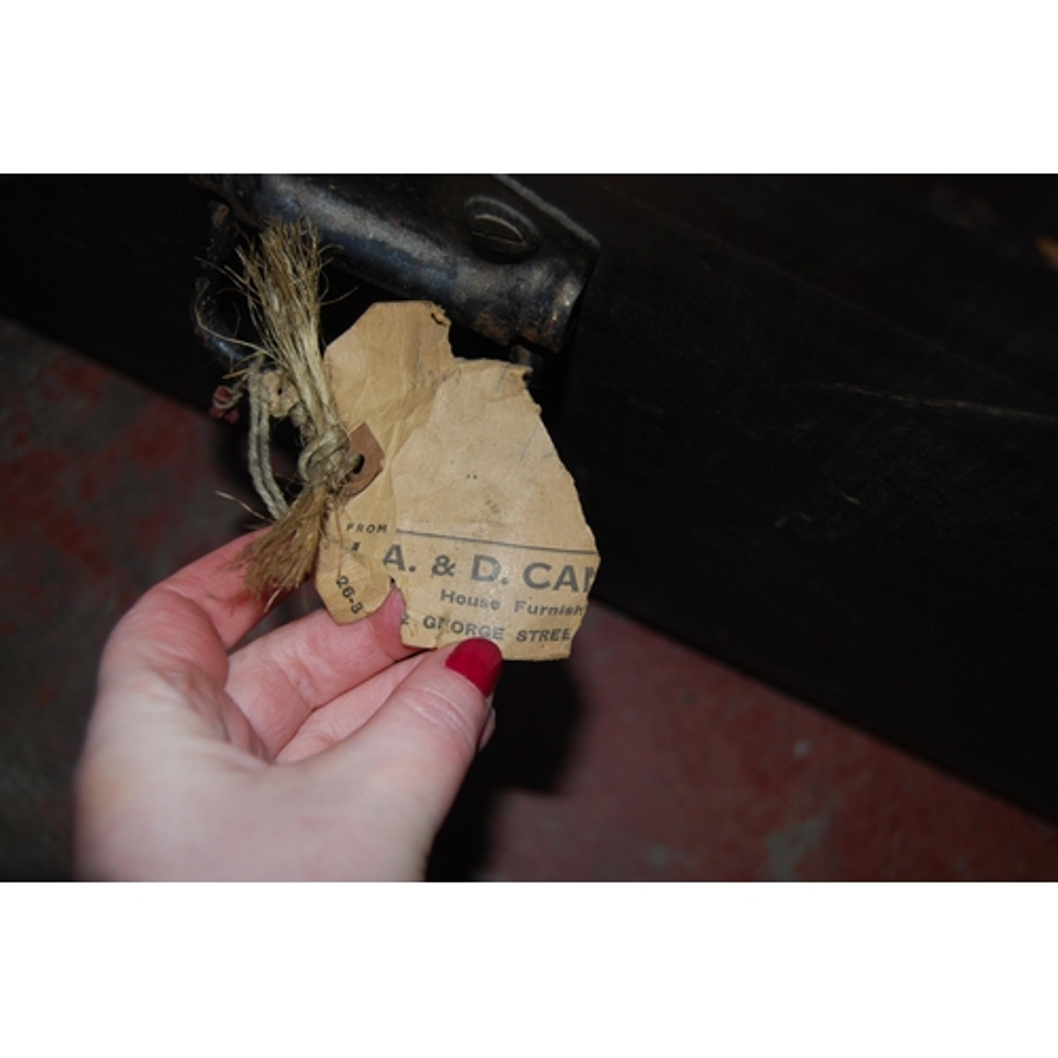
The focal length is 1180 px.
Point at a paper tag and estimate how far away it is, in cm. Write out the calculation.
Pixel: (451, 494)
Opposite edges: (371, 307), (523, 659)
Size in the image = √((523 − 371)² + (659 − 307)²) = 383 px
Physical size ≈ 9.0 cm
Depth = focal length × physical size ÷ size in the image = 1180 × 9.0 ÷ 383 = 27.7 cm
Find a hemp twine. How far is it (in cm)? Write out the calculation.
Pixel: (295, 400)
Opposite edges: (286, 227), (295, 587)
Size in the image = √((295 − 286)² + (587 − 227)²) = 360 px
Physical size ≈ 8.3 cm
Depth = focal length × physical size ÷ size in the image = 1180 × 8.3 ÷ 360 = 27.2 cm
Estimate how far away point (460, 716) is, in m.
0.278
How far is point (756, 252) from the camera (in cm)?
25.2
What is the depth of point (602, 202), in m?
0.257
